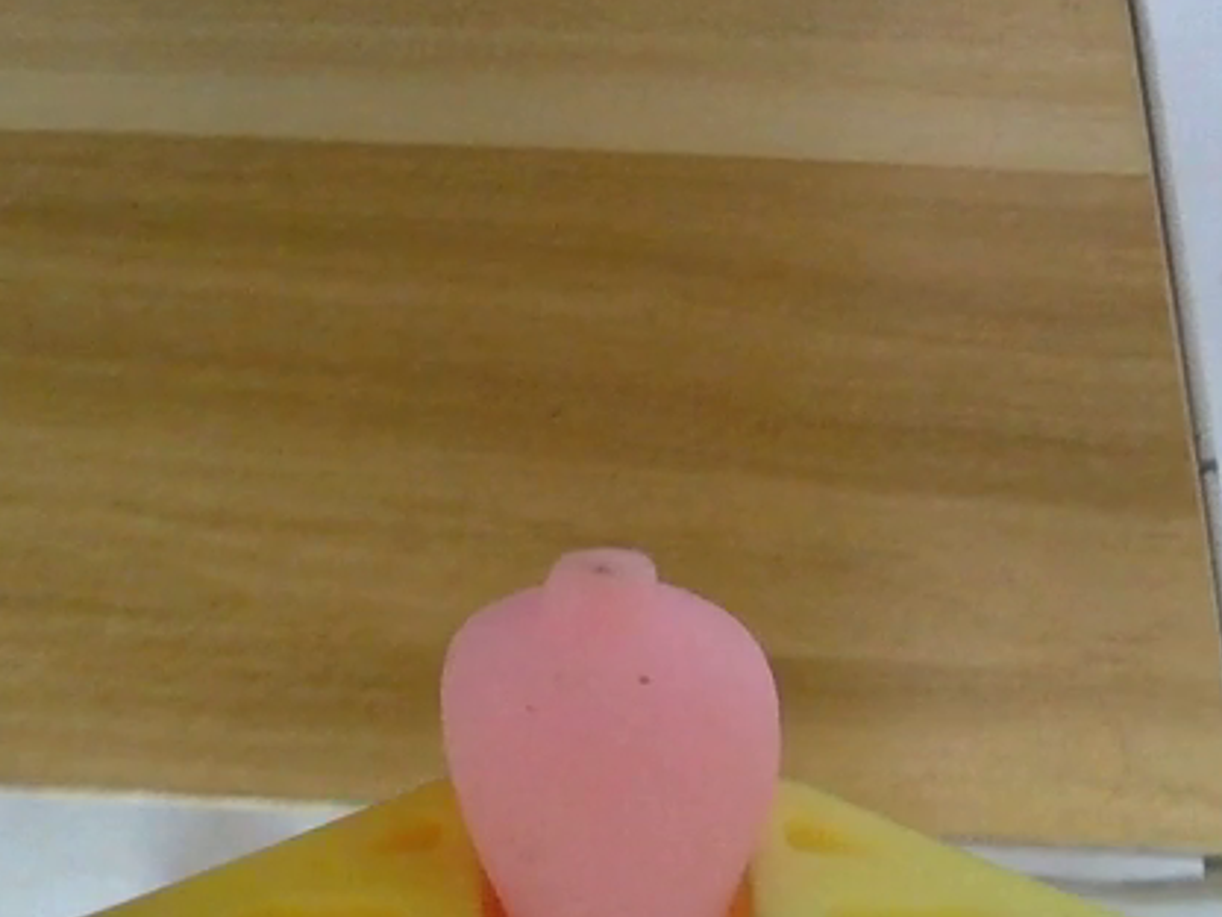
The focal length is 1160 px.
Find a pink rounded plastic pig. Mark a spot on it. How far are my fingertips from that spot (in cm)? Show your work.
Where the fingertips would meet: pixel (619, 836), depth ≈ 9.4 cm
Pink rounded plastic pig: pixel (609, 748), depth ≈ 7.4 cm
Forward = object depth - fingertip depth = 7.4 - 9.4 = -2.0 cm
Right of the fingertips ≈ -0.1 cm
Down from the fingertips ≈ -1.3 cm
Total distance = √(forward² + right² + down²) = √((-2.0)² + (-0.1)² + (-1.3)²) = 2.4 cm
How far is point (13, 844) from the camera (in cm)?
26.5
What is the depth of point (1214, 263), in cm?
32.0
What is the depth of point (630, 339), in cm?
12.5
